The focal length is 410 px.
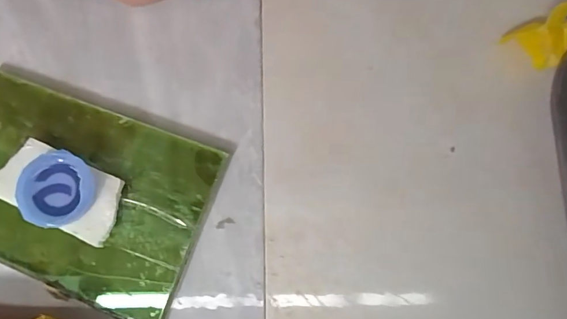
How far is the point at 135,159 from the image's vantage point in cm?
15.3

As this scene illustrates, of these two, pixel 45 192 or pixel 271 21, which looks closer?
pixel 45 192

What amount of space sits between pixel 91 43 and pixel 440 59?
0.144m

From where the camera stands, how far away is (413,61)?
17.3 centimetres

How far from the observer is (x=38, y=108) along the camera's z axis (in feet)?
0.508

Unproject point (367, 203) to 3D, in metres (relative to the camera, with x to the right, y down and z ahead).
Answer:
(0.032, 0.017, 0.162)

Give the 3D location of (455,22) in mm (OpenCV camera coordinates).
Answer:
(71, -57, 174)

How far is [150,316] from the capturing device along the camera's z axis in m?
0.147

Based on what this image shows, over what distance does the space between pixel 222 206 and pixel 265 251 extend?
23 mm

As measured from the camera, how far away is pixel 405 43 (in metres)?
0.174

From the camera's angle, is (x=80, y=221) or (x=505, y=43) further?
(x=505, y=43)

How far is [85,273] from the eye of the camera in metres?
0.146

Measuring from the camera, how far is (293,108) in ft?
0.539

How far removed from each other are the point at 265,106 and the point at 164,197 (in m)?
0.053

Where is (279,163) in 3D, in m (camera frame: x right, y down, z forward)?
(-0.002, 0.002, 0.160)

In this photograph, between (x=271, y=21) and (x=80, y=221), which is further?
(x=271, y=21)

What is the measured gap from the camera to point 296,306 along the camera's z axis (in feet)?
0.498

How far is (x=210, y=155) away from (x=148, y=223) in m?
0.033

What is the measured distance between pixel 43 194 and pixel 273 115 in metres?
0.090

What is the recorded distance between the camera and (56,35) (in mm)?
165
